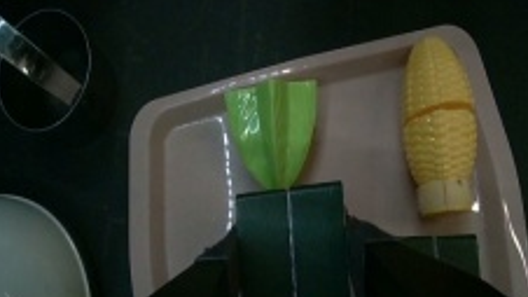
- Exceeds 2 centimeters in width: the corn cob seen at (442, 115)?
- yes
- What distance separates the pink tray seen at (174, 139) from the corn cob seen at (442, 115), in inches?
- approx. 6.7 inches
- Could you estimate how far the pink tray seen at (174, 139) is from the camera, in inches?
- approx. 9.7 inches
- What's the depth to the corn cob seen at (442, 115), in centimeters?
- approx. 21.0 centimeters
